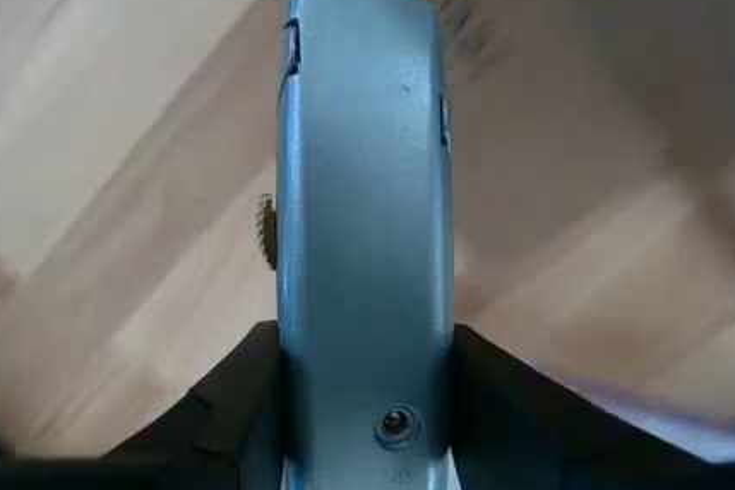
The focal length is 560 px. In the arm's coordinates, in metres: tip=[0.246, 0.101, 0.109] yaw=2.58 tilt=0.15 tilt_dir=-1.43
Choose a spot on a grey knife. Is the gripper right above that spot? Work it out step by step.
Grey knife: at (358, 240)
Spot straight below the gripper: (367, 351)
Gap right in the image ~ -0.002 m
Gap up in the image ~ 0.024 m
Image right, in the arm's axes = (cos(yaw), sin(yaw)) = (cos(2.58), sin(2.58)) = (-0.846, 0.533)
Image up, in the arm's axes = (-sin(yaw), cos(yaw)) = (-0.533, -0.846)
Move = gap right * image right + gap up * image up = -0.002 * (-0.846, 0.533) + 0.024 * (-0.533, -0.846) = (-0.011, -0.021) m
Target = tip + move = (0.246, 0.101) + (-0.011, -0.021) = (0.235, 0.080) m
Length of the move = sqrt((-0.011)**2 + (-0.021)**2) = 0.024 m
Lined up (within 0.02 m)? 0.024 >= 0.02, so no
